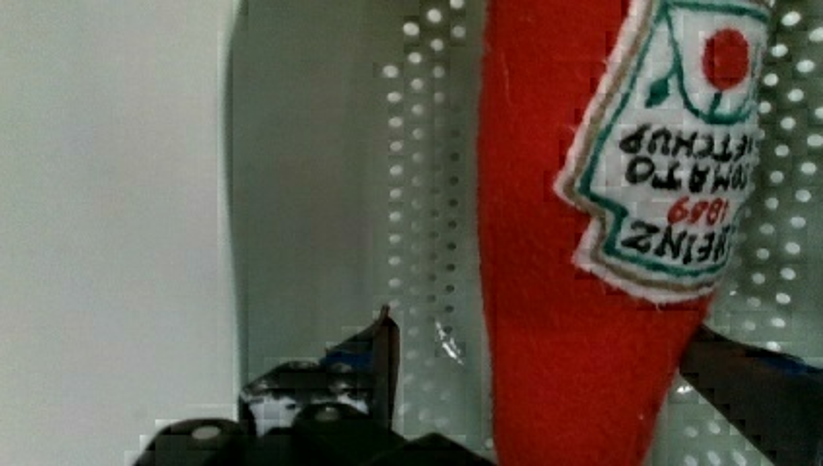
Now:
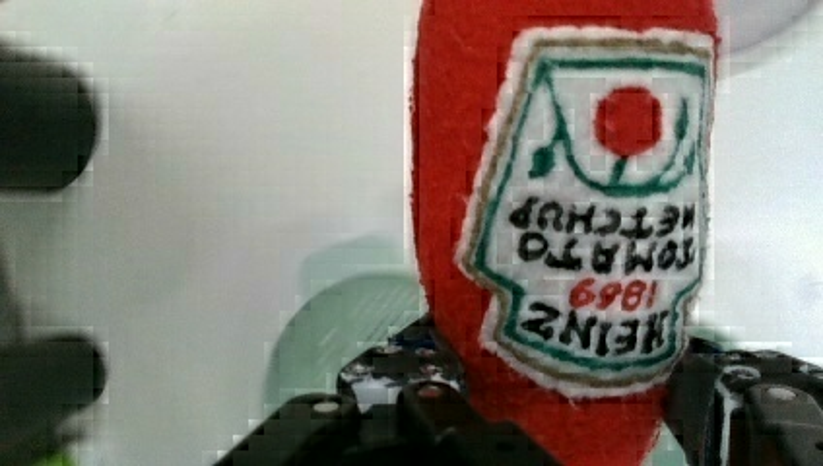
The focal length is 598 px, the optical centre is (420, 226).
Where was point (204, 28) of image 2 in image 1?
out of view
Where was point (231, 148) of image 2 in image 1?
out of view
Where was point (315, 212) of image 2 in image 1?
out of view
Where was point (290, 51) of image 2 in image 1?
out of view
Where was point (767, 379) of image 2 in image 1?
on the gripper
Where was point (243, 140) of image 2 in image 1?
out of view
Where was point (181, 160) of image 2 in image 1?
out of view
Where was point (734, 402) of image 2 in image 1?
on the gripper
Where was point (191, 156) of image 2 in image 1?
out of view
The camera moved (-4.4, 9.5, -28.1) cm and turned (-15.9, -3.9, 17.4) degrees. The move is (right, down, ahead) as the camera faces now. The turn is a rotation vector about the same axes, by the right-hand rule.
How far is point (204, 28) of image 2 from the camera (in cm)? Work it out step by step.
Same point in image 1: out of view, so can't triangulate
Depth by eye ≈ 41.4 cm
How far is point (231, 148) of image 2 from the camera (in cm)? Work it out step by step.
Same point in image 1: out of view, so can't triangulate
Depth by eye ≈ 41.7 cm
